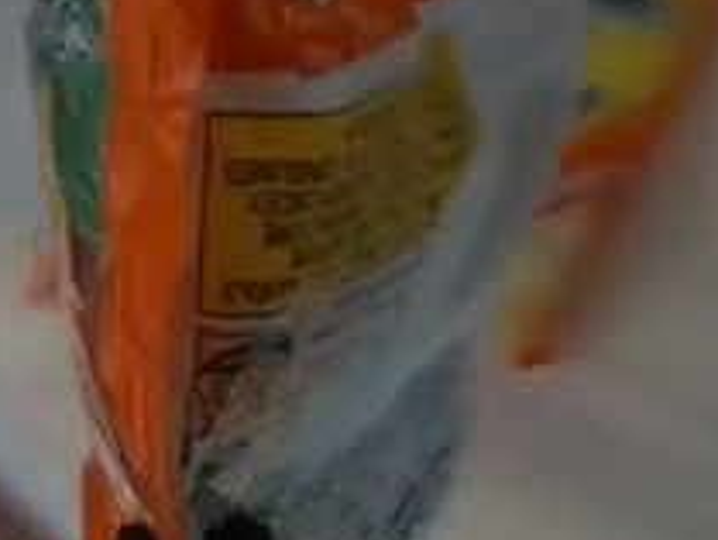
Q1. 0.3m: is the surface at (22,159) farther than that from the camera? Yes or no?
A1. Yes

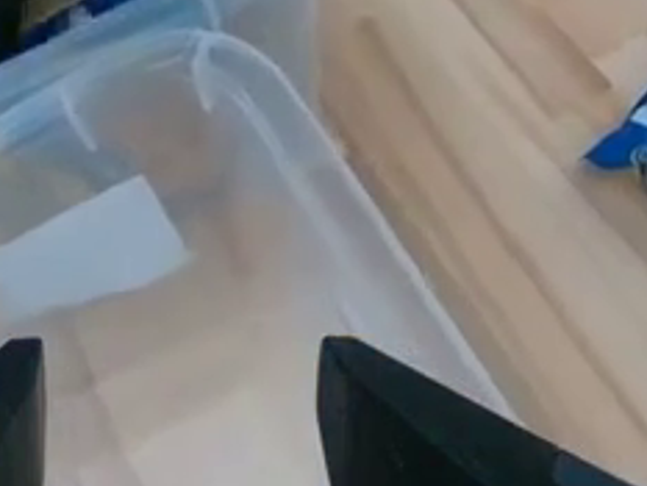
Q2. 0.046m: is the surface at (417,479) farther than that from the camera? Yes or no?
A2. Yes

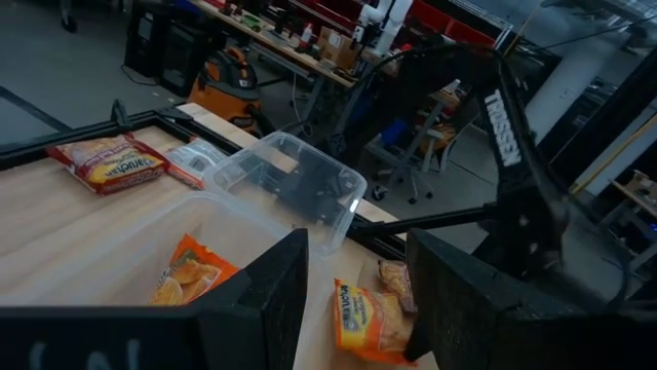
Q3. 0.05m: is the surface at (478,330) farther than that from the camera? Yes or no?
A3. Yes

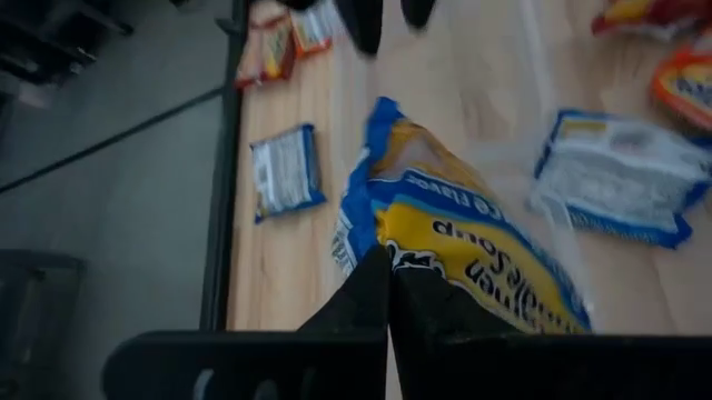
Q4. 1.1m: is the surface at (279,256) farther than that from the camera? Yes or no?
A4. No

